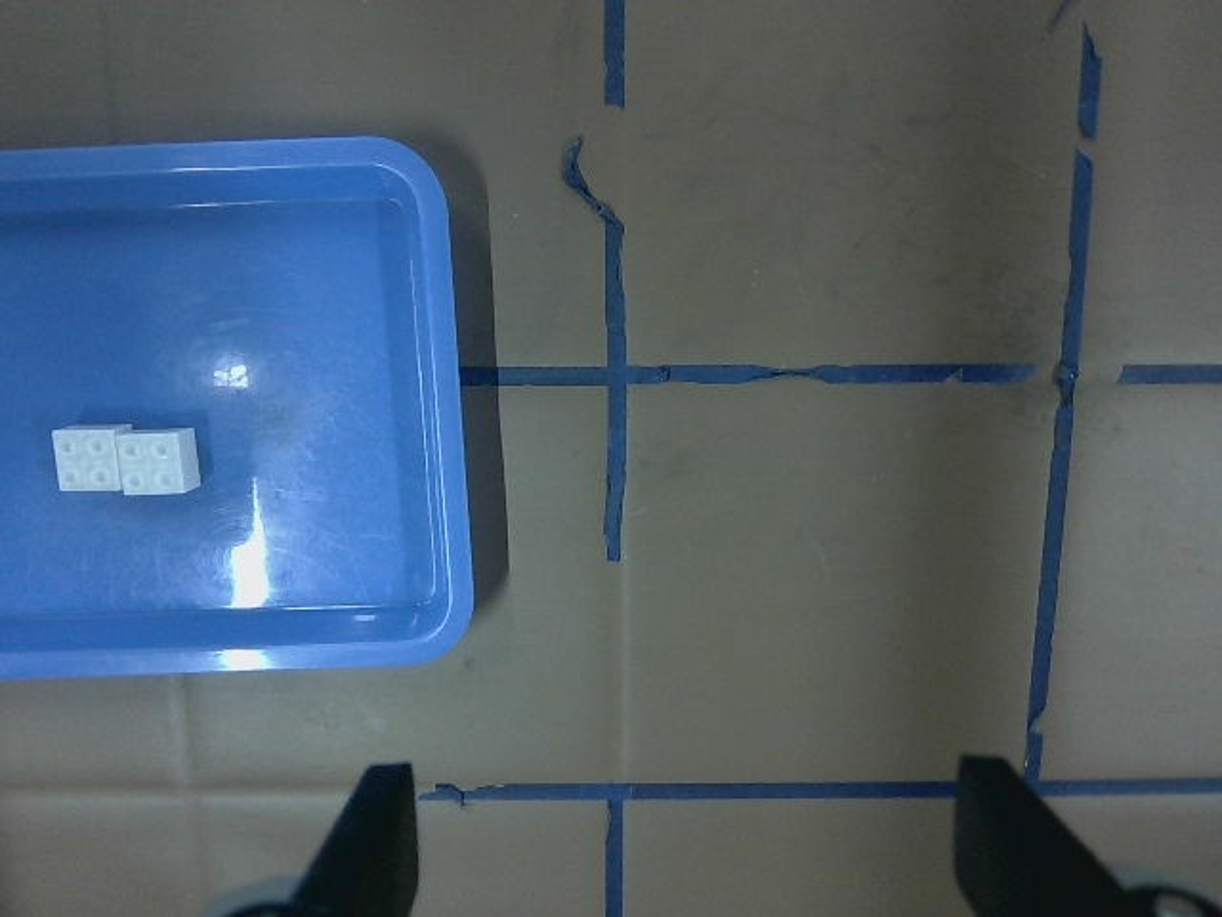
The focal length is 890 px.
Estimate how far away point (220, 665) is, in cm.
46.3
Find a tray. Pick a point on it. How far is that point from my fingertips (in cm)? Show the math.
Where the fingertips would meet: at (680, 778), depth ≈ 16.0 cm
Tray: at (252, 295), depth ≈ 45.8 cm
Ahead = object depth − fingertip depth = 45.8 − 16.0 = 29.8 cm
Right of the fingertips ≈ -19.8 cm
Down from the fingertips ≈ -14.2 cm
Distance = √(ahead² + right² + down²) = √(29.8² + (-19.8)² + (-14.2)²) = 38.5 cm
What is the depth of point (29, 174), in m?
0.42
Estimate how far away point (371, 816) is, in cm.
12.6
